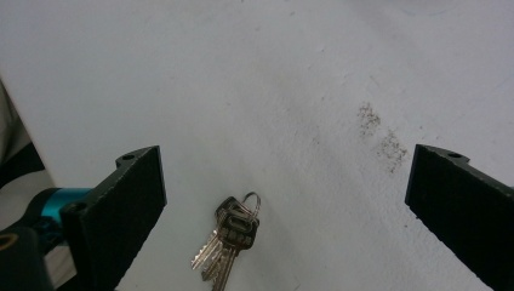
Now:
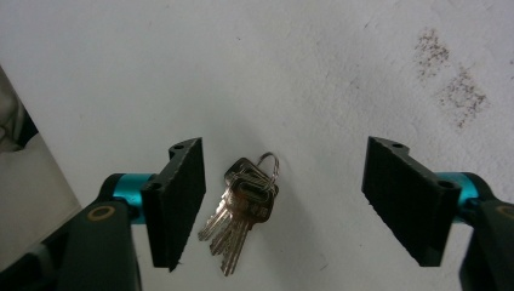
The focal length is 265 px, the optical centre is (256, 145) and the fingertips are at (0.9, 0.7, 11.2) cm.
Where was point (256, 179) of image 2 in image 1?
[242, 213]
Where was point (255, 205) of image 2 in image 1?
[241, 235]
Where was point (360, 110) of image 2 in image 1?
[321, 160]
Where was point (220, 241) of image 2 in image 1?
[211, 268]
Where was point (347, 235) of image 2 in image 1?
[314, 260]
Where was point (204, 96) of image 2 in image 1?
[198, 147]
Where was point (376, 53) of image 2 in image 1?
[330, 118]
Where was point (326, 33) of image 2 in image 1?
[294, 102]
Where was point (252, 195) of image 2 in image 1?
[239, 227]
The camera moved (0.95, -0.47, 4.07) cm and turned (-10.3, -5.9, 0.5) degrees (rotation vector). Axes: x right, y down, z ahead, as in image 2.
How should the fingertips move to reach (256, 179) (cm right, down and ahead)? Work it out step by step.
In image 1: (242, 213)
Lens distortion: small
Without the rotation = (242, 213) rotated by (10.3, 5.9, -0.5) degrees = (270, 164)
Disparity in y = 164 - 179 = -15 px
Pixels from centre = 164 - 145 = 19 px
Depth = (focal length * move down - pixels from centre * move ahead) / disparity = (265 * (-0.47) - 19 * 4.07) / (-15) = (-124.55 - 77.33) / (-15) = -201.88 / (-15) = 13.5 cm
Right of the camera = (x - centre x) * depth / focal length = (256 - 256) * 13.5 / 265 = 0.0 cm
Down from the camera = (y - centre y) * depth / focal length = (179 - 145) * 13.5 / 265 = 1.7 cm
Offset = (right, down, depth) - fingertips = (0.0, 1.7, 13.5) - (0.9, 0.7, 11.2) = (-0.9, 1.0, 2.3) cm
Between the fingers? no
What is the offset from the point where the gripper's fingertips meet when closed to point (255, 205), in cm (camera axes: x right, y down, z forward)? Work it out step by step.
In image 1: (241, 235)
Lens distortion: small
Without the rotation = (241, 235) rotated by (10.3, 5.9, -0.5) degrees = (269, 184)
Disparity in y = 184 - 205 = -21 px
Pixels from centre = 184 - 145 = 39 px
Depth = (focal length * move down - pixels from centre * move ahead) / disparity = (265 * (-0.47) - 39 * 4.07) / (-21) = (-124.55 - 158.73) / (-21) = -283.28 / (-21) = 13.5 cm
Right of the camera = (x - centre x) * depth / focal length = (255 - 256) * 13.5 / 265 = -0.1 cm
Down from the camera = (y - centre y) * depth / focal length = (205 - 145) * 13.5 / 265 = 3.1 cm
Offset = (right, down, depth) - fingertips = (-0.1, 3.1, 13.5) - (0.9, 0.7, 11.2) = (-1.0, 2.4, 2.3) cm
Between the fingers? no
